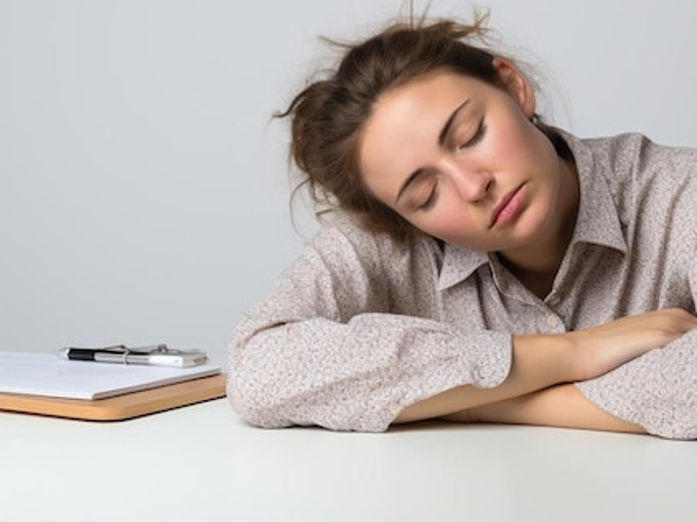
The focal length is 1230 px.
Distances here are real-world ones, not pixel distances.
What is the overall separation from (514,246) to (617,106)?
167 cm

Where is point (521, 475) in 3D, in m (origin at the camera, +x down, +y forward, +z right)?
(0.18, 1.02, 0.14)

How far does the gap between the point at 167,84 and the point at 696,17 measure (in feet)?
4.59

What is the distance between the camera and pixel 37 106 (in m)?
3.44

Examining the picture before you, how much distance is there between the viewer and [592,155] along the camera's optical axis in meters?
1.66

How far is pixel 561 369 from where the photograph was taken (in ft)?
4.24

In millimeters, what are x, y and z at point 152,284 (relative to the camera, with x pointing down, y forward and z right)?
(63, 3384, -536)

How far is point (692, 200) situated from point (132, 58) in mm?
2146

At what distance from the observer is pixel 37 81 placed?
3432 millimetres

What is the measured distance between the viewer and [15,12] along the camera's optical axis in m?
3.44

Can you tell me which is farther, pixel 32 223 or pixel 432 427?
pixel 32 223

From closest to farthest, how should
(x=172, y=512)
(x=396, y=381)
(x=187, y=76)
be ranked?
(x=172, y=512), (x=396, y=381), (x=187, y=76)

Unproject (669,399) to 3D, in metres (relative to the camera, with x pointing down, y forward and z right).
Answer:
(0.13, 1.19, 0.31)

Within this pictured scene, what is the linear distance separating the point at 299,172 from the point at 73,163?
5.48ft

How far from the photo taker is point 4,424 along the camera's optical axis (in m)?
1.34

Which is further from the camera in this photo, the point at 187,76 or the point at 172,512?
the point at 187,76

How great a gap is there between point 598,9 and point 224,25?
100cm

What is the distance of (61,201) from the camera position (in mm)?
3434

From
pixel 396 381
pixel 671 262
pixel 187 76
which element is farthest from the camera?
pixel 187 76

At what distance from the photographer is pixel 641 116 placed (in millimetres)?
3037

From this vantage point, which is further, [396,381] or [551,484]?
[396,381]

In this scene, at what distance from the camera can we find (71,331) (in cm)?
347

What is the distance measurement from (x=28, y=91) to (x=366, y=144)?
211 cm
